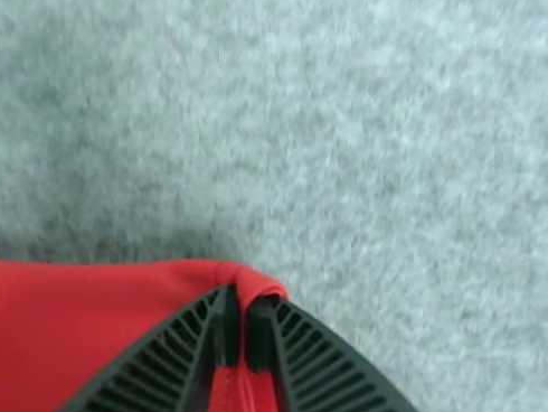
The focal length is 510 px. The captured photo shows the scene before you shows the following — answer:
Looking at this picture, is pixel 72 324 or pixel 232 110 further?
pixel 232 110

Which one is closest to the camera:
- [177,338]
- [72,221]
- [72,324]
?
[177,338]

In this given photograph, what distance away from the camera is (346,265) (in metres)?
0.163

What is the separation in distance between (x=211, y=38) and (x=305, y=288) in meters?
0.099

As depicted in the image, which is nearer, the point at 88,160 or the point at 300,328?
the point at 300,328

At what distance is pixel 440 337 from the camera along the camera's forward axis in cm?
15.5

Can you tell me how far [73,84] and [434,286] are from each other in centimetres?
14.8

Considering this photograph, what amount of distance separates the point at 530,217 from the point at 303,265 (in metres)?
0.075

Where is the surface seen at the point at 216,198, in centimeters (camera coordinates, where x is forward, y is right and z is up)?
(17.7, -2.0, 0.3)

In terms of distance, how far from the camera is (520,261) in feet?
0.519

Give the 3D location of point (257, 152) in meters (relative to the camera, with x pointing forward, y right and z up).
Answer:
(0.179, -0.006, 0.019)

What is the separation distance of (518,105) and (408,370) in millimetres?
94

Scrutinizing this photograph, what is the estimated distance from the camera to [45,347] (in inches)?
5.87

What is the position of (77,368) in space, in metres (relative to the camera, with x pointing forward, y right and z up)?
(0.147, -0.056, -0.046)

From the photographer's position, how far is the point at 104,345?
14.8cm

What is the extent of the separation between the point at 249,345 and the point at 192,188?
0.071 meters

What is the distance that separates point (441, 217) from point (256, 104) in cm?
7.6

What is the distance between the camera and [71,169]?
186mm

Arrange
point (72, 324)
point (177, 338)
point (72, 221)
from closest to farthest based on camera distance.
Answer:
point (177, 338) < point (72, 324) < point (72, 221)

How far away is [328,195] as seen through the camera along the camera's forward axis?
170 millimetres

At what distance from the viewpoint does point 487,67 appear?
0.567ft

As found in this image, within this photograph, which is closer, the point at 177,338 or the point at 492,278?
the point at 177,338

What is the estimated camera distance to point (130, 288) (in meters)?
0.150
